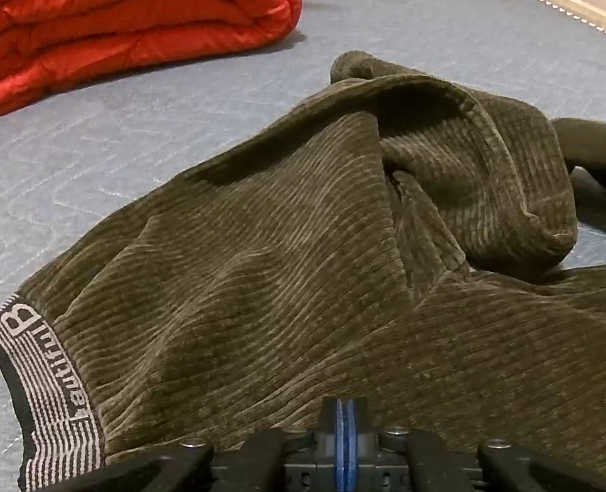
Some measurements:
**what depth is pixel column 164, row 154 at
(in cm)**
47.0cm.

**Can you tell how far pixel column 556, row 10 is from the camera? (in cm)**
103.6cm.

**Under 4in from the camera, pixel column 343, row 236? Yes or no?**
No.

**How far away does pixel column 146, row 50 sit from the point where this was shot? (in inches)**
26.1in.

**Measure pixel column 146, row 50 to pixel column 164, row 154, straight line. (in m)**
0.307m.

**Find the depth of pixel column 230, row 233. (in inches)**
13.0in.

